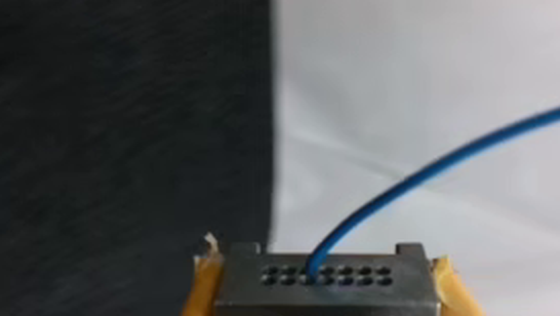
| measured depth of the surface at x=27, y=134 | 396mm. |
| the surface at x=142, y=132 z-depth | 458mm. |
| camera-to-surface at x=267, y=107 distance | 525mm. |
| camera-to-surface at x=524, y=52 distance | 378mm. |
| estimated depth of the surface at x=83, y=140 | 426mm. |
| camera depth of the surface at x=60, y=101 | 406mm. |
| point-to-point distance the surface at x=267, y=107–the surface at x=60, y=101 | 176mm. |
